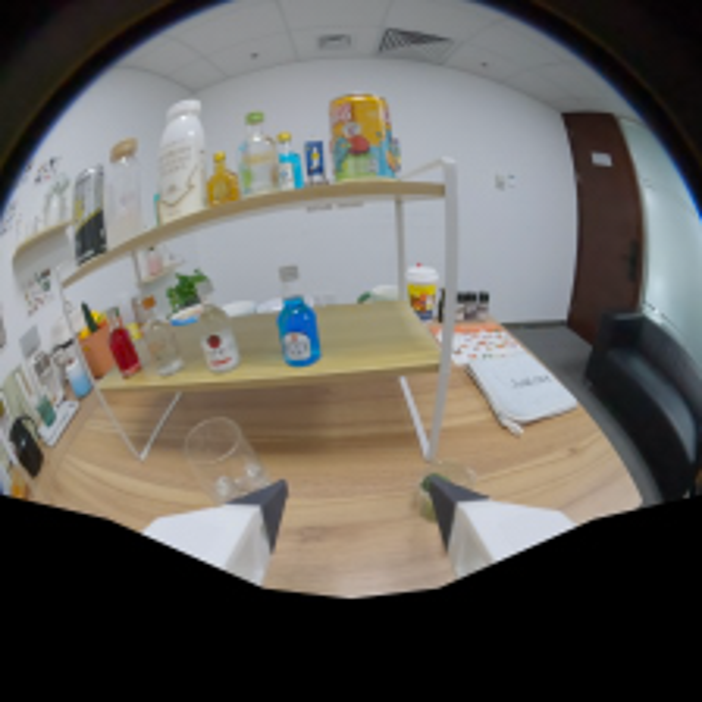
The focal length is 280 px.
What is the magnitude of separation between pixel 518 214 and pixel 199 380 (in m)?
2.528

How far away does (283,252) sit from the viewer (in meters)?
1.918

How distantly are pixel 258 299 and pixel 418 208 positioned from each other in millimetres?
1431

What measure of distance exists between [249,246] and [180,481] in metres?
1.923

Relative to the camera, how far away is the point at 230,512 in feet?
0.270

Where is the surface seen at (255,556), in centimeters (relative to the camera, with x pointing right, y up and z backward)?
(-3.6, -7.6, -7.6)

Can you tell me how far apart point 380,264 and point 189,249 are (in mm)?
1497

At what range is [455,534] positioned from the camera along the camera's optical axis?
3.31 inches

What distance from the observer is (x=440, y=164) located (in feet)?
0.619

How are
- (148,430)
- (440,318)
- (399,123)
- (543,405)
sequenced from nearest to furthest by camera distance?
(543,405), (148,430), (440,318), (399,123)

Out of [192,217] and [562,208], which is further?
[562,208]

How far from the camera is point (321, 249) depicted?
1.924m

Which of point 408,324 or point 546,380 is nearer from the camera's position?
point 408,324

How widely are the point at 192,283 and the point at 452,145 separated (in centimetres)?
206.7

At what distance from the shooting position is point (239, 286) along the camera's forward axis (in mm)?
2025

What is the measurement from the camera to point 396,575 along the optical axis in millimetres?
208

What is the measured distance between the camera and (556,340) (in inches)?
81.66

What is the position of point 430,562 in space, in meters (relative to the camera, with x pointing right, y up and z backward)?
(0.084, -0.222, -0.216)

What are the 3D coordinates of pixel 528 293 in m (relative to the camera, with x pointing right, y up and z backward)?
(1.671, 0.568, -2.155)

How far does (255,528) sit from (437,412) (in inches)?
9.86

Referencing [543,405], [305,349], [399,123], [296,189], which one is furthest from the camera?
[399,123]

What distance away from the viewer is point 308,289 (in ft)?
6.810

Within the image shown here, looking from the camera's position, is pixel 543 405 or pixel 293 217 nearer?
pixel 543 405
